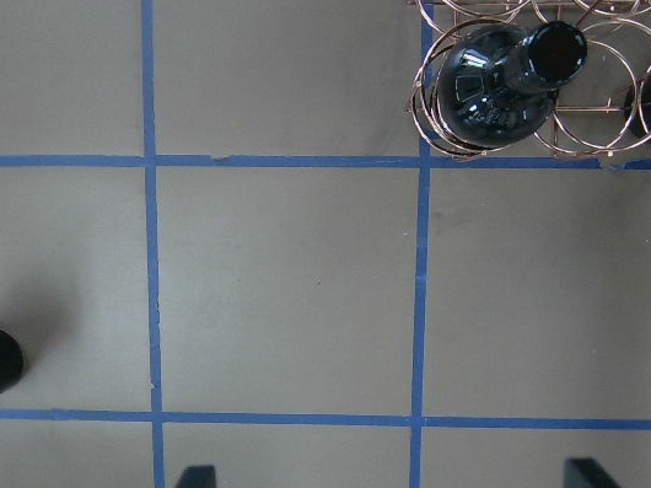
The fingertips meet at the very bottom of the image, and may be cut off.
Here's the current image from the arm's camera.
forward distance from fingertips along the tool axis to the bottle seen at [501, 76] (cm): 14
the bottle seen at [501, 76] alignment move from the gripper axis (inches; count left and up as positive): -3, 6
